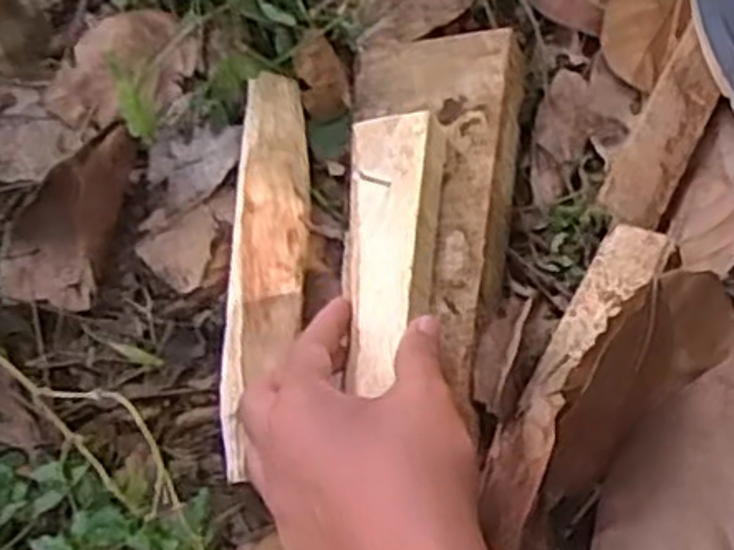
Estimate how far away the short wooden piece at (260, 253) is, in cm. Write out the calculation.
Edges: (281, 75), (247, 478)
Physical span ≈ 20.2 cm
Apparent span = √((281 − 247)² + (478 − 75)²) = 404 px
Focal length ≈ 1010 px
Distance from the camera = focal length × physical span ÷ apparent span = 1010 × 20.2 ÷ 404 = 50.5 cm
